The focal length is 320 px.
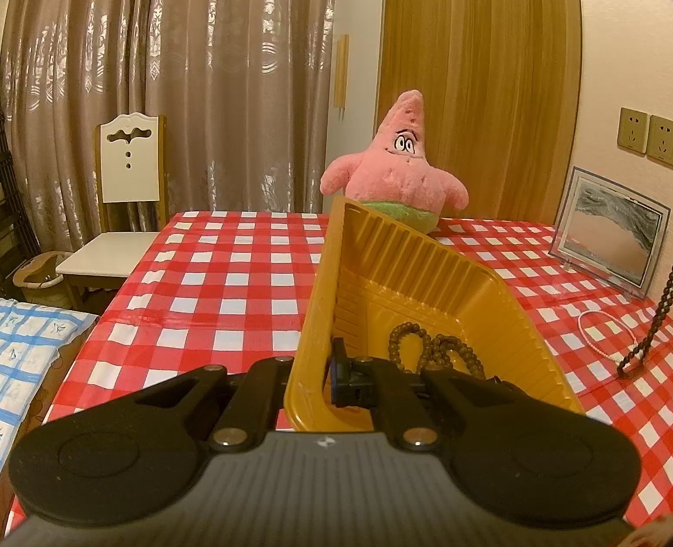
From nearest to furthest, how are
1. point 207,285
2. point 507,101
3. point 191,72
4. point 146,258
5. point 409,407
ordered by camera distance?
point 409,407, point 207,285, point 146,258, point 507,101, point 191,72

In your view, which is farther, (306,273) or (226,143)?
(226,143)

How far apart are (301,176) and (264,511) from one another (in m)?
1.421

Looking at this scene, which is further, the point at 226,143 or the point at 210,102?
the point at 226,143

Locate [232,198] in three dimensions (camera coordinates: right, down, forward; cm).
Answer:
(-46.9, -33.9, 138.7)

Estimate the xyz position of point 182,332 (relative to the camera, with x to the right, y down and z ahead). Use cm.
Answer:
(-14.7, 5.7, 28.2)

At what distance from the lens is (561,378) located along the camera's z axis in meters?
0.186

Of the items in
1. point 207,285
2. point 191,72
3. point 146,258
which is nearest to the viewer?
point 207,285

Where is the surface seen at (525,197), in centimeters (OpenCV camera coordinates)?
(43.3, -16.9, 63.8)

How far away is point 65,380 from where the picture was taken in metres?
0.197

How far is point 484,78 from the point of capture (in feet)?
1.631

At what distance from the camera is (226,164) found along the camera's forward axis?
1.310 metres

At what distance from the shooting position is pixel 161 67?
40.34 inches

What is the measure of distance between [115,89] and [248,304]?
1409 mm

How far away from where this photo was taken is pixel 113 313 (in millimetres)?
286

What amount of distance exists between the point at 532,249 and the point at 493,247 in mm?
92

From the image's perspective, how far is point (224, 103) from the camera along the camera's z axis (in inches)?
46.29

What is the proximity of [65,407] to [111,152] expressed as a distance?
135.4 centimetres

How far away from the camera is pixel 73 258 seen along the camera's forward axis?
0.983 m

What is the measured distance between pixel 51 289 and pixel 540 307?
5.688 ft

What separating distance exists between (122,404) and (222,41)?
1446 mm

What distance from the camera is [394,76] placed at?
1.594ft

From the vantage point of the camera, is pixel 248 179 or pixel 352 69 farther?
pixel 248 179
